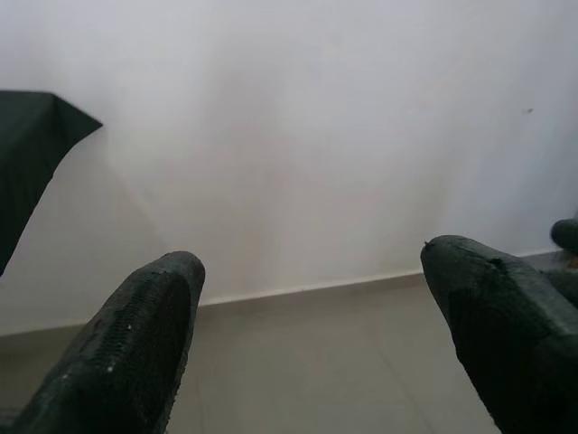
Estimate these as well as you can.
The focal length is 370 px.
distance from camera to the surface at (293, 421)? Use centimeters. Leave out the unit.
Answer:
81.6
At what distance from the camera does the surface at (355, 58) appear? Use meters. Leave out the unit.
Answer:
0.788
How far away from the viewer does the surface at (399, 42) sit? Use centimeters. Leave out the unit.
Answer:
79.0
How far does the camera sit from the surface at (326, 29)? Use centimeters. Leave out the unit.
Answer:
74.9
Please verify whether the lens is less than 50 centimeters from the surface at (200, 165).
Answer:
No
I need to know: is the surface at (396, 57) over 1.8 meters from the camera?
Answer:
No
